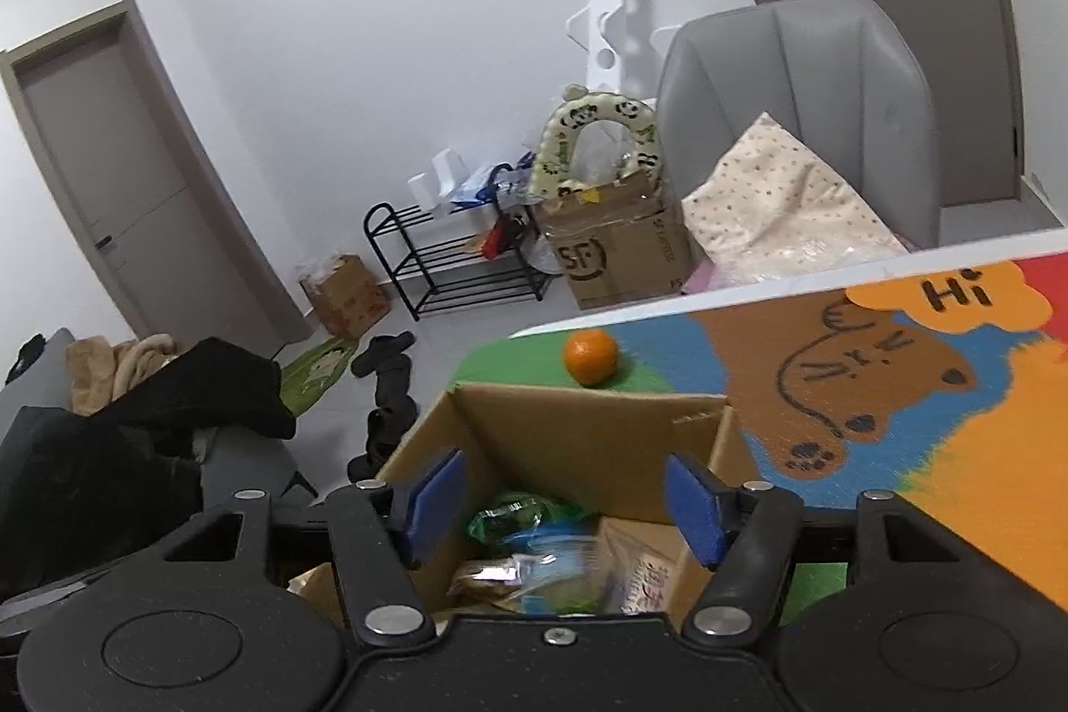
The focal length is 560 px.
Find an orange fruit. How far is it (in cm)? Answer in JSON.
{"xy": [591, 350], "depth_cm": 41.0}
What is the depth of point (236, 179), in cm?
228.6
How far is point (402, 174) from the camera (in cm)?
214.1
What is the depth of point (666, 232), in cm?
165.0
